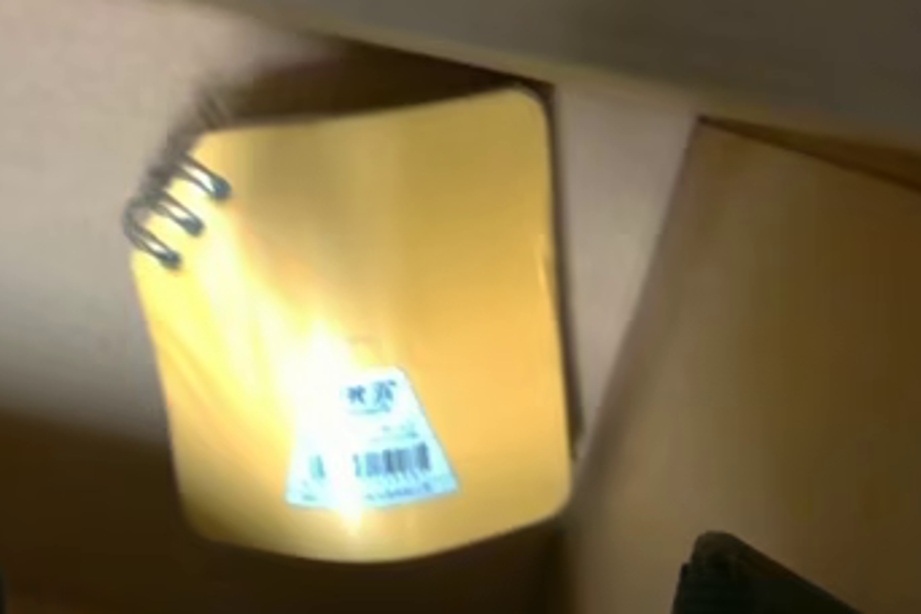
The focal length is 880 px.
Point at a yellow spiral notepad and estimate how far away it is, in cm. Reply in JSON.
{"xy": [343, 235], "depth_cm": 14.6}
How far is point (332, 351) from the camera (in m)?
0.152
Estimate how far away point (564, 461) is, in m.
0.164
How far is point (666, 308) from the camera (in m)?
0.155
